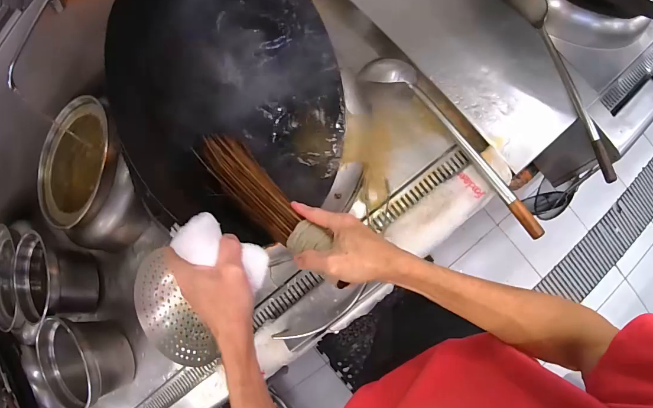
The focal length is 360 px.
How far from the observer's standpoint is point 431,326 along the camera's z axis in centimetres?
59.1

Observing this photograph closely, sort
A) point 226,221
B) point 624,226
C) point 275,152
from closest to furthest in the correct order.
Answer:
1. point 226,221
2. point 275,152
3. point 624,226

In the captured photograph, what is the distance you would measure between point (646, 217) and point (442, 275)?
60.10 inches

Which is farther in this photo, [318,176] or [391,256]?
[318,176]

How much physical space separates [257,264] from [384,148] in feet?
1.45

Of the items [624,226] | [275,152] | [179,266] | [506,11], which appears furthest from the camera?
[624,226]

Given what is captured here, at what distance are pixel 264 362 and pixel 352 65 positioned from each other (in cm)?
62.7

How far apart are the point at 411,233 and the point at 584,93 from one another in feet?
1.55

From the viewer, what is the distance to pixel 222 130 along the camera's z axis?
0.52 meters

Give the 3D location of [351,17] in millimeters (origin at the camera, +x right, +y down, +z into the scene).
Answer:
(38, -418, 743)

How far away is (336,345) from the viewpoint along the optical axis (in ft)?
4.48

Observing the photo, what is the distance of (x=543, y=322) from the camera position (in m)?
0.30

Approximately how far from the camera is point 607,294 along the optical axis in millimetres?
1168

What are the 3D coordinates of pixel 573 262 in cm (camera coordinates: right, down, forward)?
(99.5, 24.9, 122.3)

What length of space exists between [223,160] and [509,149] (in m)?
0.51

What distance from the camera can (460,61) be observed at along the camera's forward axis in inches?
26.93

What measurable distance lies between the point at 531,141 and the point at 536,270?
872mm

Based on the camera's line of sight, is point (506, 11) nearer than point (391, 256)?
No

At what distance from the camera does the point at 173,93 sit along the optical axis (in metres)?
0.48

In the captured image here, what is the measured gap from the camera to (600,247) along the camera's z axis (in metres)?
1.21

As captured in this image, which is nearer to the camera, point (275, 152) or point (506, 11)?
point (275, 152)

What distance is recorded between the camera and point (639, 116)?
1.841ft

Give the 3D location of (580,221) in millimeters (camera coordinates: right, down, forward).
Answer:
(1026, 79, 1223)
